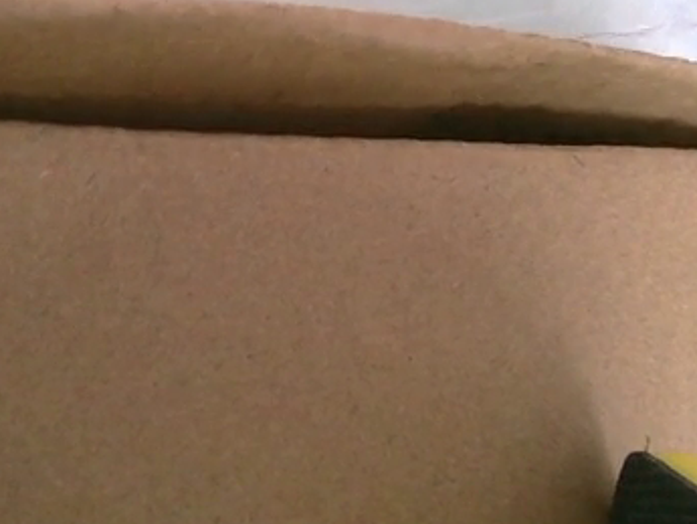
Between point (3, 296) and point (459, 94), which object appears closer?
point (3, 296)

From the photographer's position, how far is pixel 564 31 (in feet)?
0.557

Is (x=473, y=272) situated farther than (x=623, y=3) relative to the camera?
No

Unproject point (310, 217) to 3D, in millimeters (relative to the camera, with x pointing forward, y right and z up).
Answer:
(86, -4, 5)

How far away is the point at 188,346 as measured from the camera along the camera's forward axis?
7.9 cm

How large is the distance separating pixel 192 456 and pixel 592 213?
0.059 m

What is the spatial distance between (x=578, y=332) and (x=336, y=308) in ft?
0.113

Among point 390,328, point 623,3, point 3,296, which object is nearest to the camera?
point 3,296

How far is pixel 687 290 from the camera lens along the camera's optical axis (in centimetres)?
11.5

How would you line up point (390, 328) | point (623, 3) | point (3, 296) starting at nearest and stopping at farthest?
point (3, 296) < point (390, 328) < point (623, 3)

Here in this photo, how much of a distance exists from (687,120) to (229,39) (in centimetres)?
7.2

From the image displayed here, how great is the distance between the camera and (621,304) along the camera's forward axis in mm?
109

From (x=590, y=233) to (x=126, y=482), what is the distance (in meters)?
0.065

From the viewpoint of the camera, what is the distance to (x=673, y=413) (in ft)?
0.373

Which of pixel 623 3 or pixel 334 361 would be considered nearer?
pixel 334 361

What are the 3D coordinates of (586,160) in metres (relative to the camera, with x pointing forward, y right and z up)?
(0.106, 0.030, 0.013)

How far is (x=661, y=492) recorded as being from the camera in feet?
0.299

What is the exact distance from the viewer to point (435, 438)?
96mm

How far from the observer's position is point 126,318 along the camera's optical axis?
76mm

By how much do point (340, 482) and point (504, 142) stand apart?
0.050m

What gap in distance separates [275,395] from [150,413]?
1.4 cm

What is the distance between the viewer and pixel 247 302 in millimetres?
83

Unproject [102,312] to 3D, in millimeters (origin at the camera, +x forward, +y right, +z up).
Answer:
(74, -24, -5)
